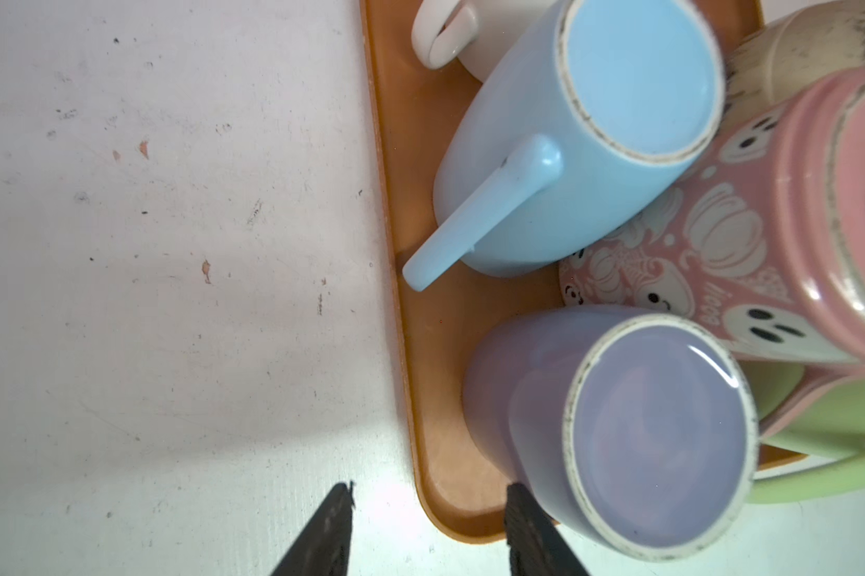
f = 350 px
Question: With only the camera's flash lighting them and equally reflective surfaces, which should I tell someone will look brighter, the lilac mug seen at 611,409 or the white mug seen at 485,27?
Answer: the lilac mug

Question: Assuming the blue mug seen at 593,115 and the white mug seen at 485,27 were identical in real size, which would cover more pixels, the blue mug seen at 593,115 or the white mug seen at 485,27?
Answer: the blue mug

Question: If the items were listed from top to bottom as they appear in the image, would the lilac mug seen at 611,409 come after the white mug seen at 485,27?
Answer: yes

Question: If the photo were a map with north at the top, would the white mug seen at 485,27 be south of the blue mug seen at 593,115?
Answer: no

